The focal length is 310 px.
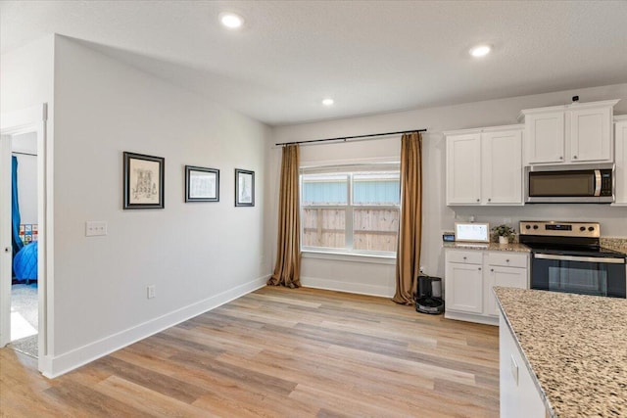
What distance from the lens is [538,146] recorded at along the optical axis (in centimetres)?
349

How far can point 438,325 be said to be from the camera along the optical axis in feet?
11.7

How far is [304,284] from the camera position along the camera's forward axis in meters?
5.24

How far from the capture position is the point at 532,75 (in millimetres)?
3246

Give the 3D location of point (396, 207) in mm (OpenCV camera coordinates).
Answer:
(1240, -29, 4699)

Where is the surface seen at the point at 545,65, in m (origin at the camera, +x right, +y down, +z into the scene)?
(2.21, -1.38, 3.00)

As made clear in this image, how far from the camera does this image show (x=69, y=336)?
2602mm

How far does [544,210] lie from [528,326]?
327cm

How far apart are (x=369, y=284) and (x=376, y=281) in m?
0.12

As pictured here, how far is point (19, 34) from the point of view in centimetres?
253

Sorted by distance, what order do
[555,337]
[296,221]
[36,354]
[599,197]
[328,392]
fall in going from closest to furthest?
[555,337] < [328,392] < [36,354] < [599,197] < [296,221]

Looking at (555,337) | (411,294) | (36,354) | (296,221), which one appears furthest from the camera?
(296,221)

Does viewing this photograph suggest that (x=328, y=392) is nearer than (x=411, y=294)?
Yes

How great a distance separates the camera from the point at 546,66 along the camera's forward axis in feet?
9.91

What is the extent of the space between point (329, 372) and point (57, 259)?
2.38m

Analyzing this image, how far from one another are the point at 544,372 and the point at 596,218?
376 centimetres

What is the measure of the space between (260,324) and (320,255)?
1.82m

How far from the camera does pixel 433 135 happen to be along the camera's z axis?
4371mm

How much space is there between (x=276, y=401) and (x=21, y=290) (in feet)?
16.0

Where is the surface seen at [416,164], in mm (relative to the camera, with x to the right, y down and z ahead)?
(1437, -613, 4363)

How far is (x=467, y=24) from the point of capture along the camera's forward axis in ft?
7.70

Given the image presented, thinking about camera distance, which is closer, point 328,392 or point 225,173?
point 328,392

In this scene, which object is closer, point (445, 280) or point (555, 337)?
point (555, 337)
